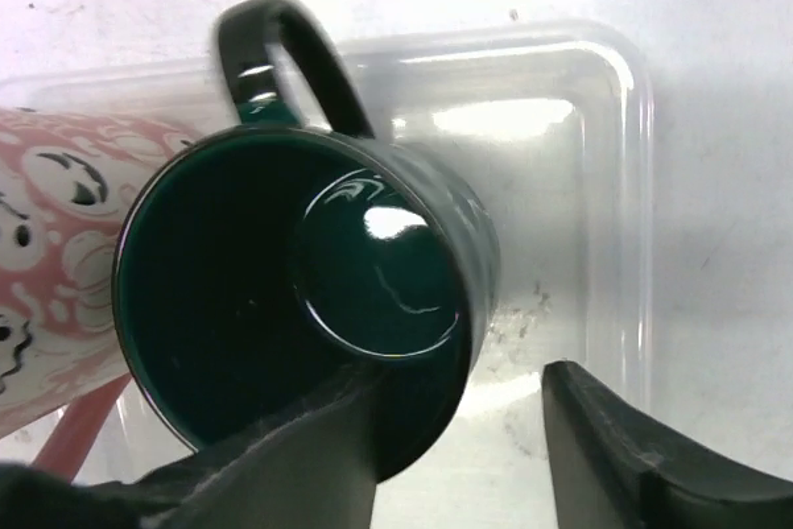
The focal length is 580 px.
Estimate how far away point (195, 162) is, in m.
0.13
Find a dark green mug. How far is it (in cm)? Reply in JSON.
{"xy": [305, 264], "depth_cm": 20.8}
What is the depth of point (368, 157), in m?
0.12
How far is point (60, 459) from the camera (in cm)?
19.2
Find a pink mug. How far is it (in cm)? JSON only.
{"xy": [33, 178], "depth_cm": 13.4}
